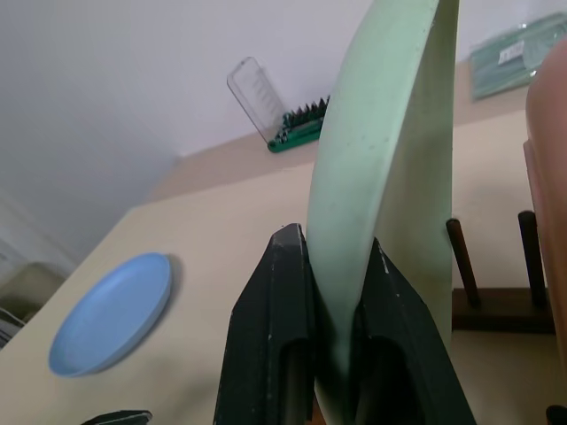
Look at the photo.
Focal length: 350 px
Depth check: which is nearer the camera, pixel (219, 142) or pixel (512, 303)?
Answer: Pixel (512, 303) is closer.
depth of pixel (214, 142) relative to pixel (371, 289), how much more
No need to be exact.
Answer: Pixel (214, 142) is 77 centimetres farther back.
Who's closer to the camera, pixel (340, 202) or pixel (525, 57)?
Answer: Looks like pixel (340, 202).
depth from camera for pixel (47, 55)
No need to be exact.
Answer: About 80 centimetres from the camera.
